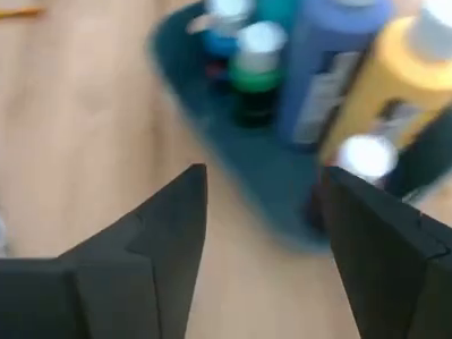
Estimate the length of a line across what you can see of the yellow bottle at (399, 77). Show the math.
True size ~ 4.8 cm
Endpoints: (371, 49), (436, 114)
Size in the image = sqrt((436 - 371)**2 + (114 - 49)**2) = 92 px
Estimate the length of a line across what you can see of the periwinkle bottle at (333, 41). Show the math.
True size ~ 4.1 cm
Endpoints: (297, 20), (361, 57)
Size in the image = sqrt((361 - 297)**2 + (57 - 20)**2) = 74 px
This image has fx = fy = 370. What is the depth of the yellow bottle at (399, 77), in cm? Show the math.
Distance = focal length * true size / size in the image = 370 * 4.8 / 92 = 19.3 cm
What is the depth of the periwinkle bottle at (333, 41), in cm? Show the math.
Distance = focal length * true size / size in the image = 370 * 4.1 / 74 = 20.5 cm
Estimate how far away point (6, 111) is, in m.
0.315
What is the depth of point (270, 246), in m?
0.267
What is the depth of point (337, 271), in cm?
26.1
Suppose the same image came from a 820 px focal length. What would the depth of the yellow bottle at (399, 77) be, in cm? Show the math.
Distance = focal length * true size / size in the image = 820 * 4.8 / 92 = 42.8 cm
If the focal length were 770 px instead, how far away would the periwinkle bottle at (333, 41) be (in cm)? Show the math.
Distance = focal length * true size / size in the image = 770 * 4.1 / 74 = 42.7 cm
